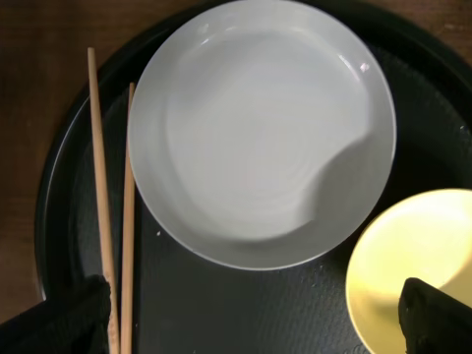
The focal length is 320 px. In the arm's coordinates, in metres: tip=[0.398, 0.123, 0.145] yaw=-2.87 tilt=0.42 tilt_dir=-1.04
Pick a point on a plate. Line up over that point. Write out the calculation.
Plate: pixel (263, 118)
Where the gripper would land: (276, 218)
Error right in the image ≈ -0.010 m
Error up in the image ≈ 0.075 m
Image right, in the arm's axes = (cos(yaw), sin(yaw)) = (cos(-2.87), sin(-2.87)) = (-0.963, -0.268)
Image up, in the arm's axes = (-sin(yaw), cos(yaw)) = (0.268, -0.963)
Move = error right · image right + error up · image up = -0.010 · (-0.963, -0.268) + 0.075 · (0.268, -0.963) = (0.030, -0.070) m
Goal = tip + move = (0.398, 0.123) + (0.030, -0.070) = (0.428, 0.053) m
Length of the move = √(0.030² + (-0.070)²) = 0.076 m
Already lined up (within 0.02 m)? 0.076 ≥ 0.02, so no
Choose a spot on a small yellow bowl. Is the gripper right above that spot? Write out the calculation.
Small yellow bowl: pixel (453, 239)
Where the gripper would land: (276, 218)
Error right in the image ≈ 0.126 m
Error up in the image ≈ -0.012 m
Image right, in the arm's axes = (cos(yaw), sin(yaw)) = (cos(-2.87), sin(-2.87)) = (-0.963, -0.268)
Image up, in the arm's axes = (-sin(yaw), cos(yaw)) = (0.268, -0.963)
Move = error right · image right + error up · image up = 0.126 · (-0.963, -0.268) + (-0.012) · (0.268, -0.963) = (-0.125, -0.022) m
Goal = tip + move = (0.398, 0.123) + (-0.125, -0.022) = (0.273, 0.101) m
Length of the move = √((-0.125)² + (-0.022)²) = 0.127 m
Lined up (within 0.02 m)? 0.127 ≥ 0.02, so no
